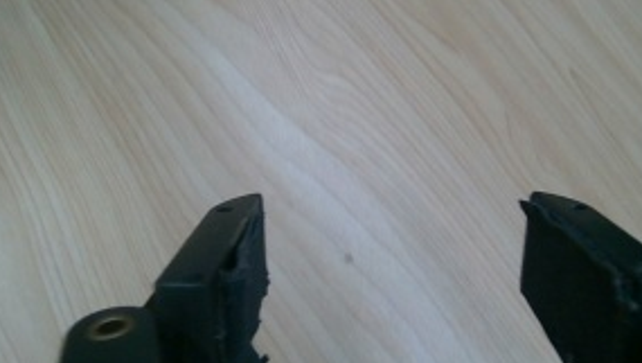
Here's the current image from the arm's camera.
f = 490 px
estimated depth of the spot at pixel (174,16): 9 inches
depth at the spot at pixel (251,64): 9 inches
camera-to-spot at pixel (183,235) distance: 8 inches
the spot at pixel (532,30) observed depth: 11 inches
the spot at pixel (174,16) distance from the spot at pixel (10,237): 5 inches
